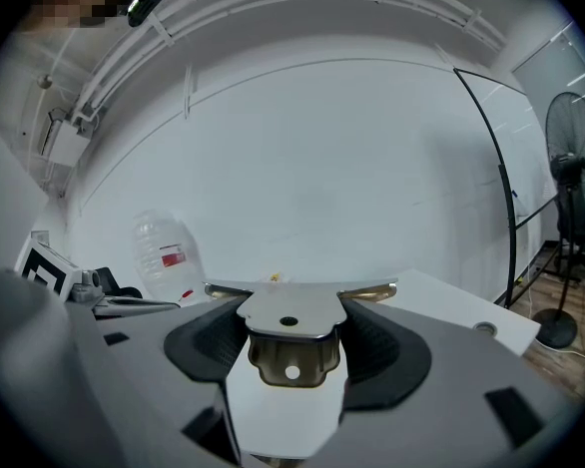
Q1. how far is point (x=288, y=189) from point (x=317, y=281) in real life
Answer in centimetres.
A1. Somewhere around 49.4 centimetres.

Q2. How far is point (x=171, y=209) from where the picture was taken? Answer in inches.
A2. 33.0 inches or so.

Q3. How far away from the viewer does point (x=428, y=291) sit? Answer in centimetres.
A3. Its depth is about 41.9 centimetres.

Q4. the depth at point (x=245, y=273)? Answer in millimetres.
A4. I'd say 786 millimetres.

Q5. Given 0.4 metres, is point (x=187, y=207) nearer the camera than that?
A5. no

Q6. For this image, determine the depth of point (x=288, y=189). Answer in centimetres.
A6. 74.5 centimetres from the camera.

